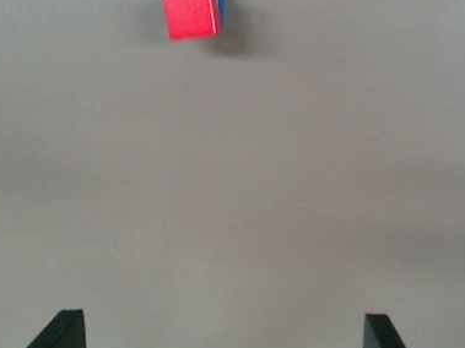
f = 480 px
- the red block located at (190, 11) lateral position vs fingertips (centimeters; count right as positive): -5.7
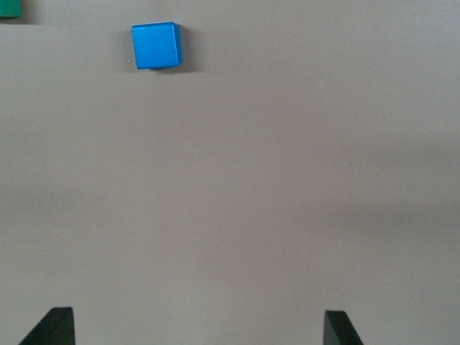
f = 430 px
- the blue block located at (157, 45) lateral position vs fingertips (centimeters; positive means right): -7.1
